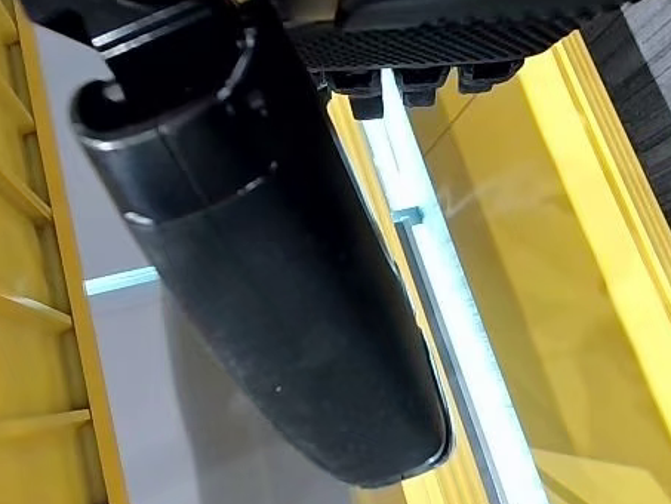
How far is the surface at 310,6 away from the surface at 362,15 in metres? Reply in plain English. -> The direct distance between the surface at 310,6 and the surface at 362,15 works out to 0.007 meters.
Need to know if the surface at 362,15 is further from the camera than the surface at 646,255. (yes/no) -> no
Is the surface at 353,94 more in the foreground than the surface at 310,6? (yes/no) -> no
